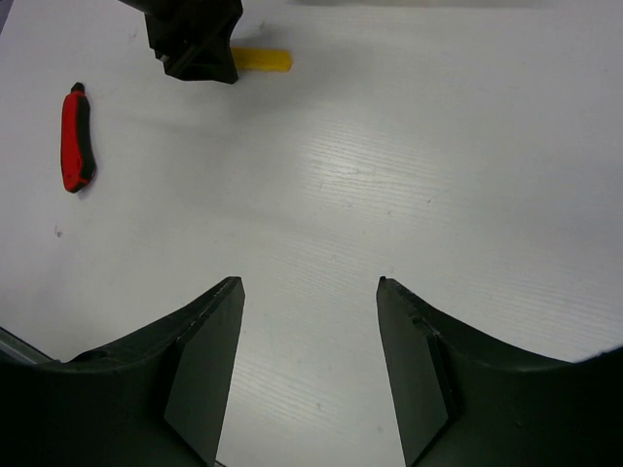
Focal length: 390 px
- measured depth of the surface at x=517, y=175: 0.311 meters
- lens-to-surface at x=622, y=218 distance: 0.282 meters
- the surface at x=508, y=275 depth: 0.300 meters
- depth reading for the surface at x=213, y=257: 0.395 meters
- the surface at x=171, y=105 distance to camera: 0.452 meters
